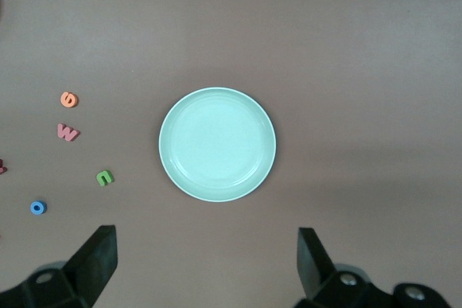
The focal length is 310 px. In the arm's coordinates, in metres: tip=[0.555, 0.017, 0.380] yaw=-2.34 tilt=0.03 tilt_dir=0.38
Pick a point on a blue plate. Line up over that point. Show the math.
Blue plate: pixel (216, 136)
Going straight down, the gripper lands at: (227, 134)
Offset right in the image: about -0.020 m
Offset up in the image: about -0.004 m
Image right, in the arm's axes = (cos(yaw), sin(yaw)) = (cos(-2.34), sin(-2.34)) = (-0.696, -0.718)
Image up, in the arm's axes = (-sin(yaw), cos(yaw)) = (0.718, -0.696)
Move = offset right * image right + offset up * image up = -0.020 * (-0.696, -0.718) + (-0.004) * (0.718, -0.696) = (0.011, 0.017) m
Target = tip + move = (0.555, 0.017) + (0.011, 0.017) = (0.566, 0.034) m
Length of the move = sqrt(0.011^2 + 0.017^2) = 0.02025 m
Lined up already (within 0.02 m)? 0.02025 >= 0.02, so no
